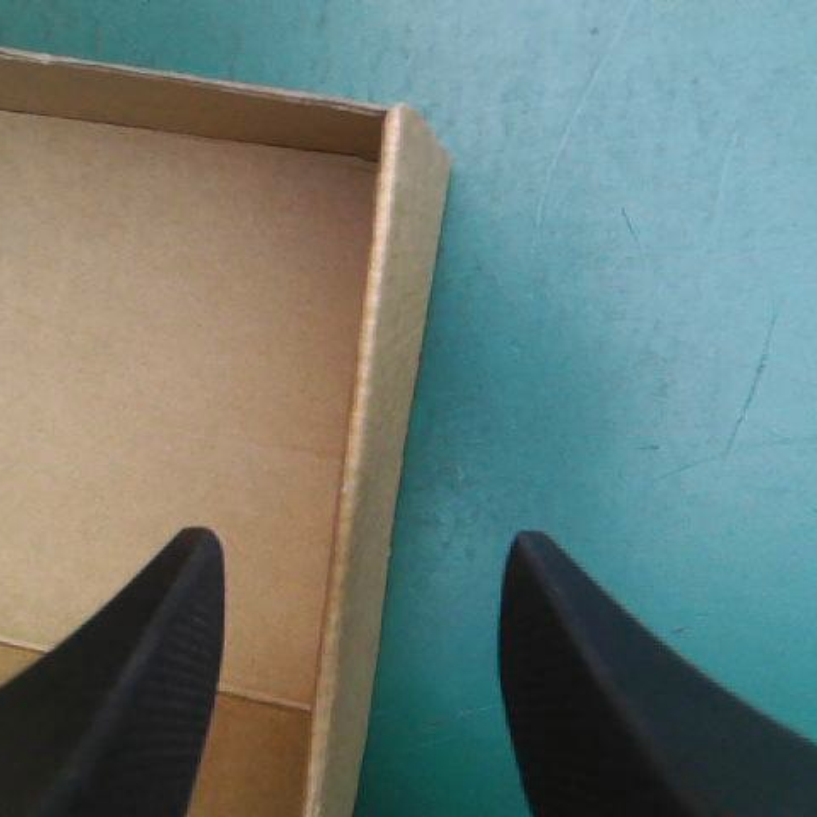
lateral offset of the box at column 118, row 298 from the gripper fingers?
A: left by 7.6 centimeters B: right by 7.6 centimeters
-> A: left by 7.6 centimeters
